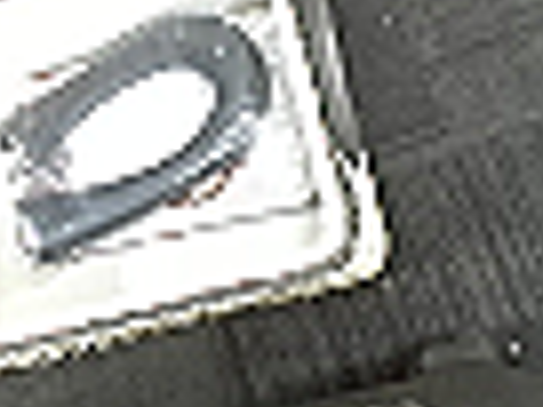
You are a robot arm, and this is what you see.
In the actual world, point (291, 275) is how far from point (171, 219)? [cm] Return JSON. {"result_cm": 18.1}
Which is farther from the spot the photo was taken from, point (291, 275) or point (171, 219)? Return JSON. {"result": "point (171, 219)"}
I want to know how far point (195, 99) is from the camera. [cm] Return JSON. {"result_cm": 60.6}
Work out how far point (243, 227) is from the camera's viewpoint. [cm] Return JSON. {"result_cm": 63.0}
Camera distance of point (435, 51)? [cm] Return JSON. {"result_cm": 62.7}
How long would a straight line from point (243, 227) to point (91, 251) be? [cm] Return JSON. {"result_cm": 14.5}
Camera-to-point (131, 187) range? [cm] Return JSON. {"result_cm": 58.9}
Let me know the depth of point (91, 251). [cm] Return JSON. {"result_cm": 65.0}
